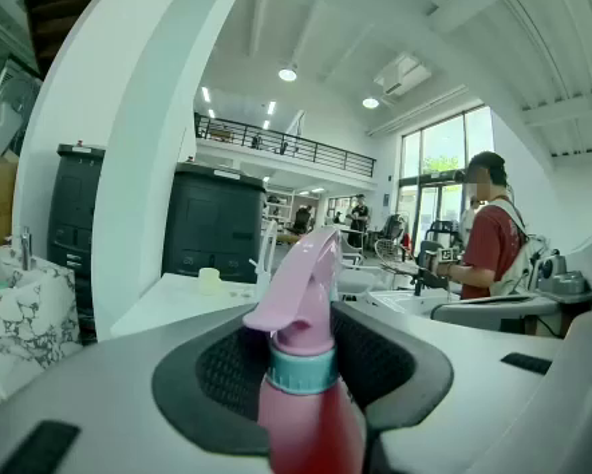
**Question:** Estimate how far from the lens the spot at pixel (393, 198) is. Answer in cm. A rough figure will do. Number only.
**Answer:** 655

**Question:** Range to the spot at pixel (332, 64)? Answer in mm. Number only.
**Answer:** 4822

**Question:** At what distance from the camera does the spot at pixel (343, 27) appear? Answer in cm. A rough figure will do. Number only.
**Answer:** 352

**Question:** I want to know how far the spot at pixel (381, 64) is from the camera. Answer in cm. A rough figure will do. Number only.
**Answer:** 434

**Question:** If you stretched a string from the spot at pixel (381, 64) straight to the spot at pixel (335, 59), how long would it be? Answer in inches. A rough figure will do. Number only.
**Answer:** 54

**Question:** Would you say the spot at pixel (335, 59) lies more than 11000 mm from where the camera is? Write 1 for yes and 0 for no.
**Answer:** 0

